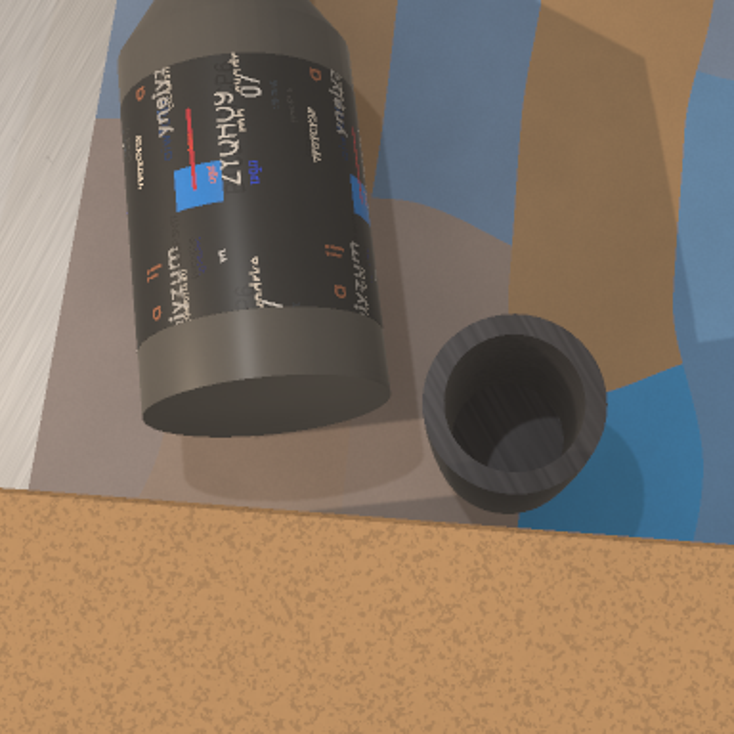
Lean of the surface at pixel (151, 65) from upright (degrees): 55
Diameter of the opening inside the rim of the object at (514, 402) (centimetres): 3.1
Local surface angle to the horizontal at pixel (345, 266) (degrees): 51
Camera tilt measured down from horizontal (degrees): 75
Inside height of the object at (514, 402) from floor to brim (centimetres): 3.9
